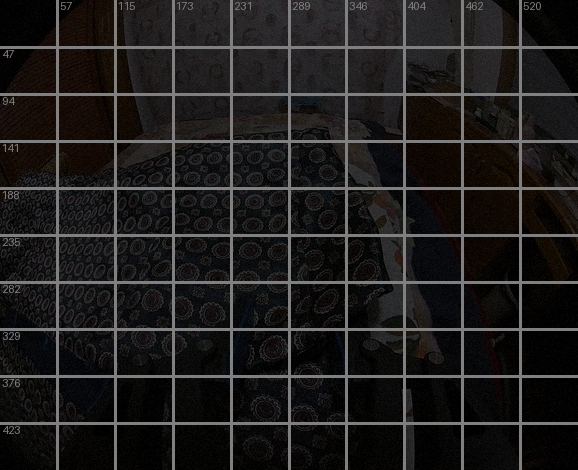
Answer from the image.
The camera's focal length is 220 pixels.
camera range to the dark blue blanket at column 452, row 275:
46.5 cm
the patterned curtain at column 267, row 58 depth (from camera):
129.8 cm
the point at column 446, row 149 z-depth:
102.7 cm
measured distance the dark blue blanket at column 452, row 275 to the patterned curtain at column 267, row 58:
186.7 cm
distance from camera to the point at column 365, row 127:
103.4 cm
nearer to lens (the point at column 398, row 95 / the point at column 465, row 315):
The point at column 465, row 315
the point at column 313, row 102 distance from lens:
146.6 cm
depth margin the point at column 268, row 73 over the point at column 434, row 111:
33.5 cm
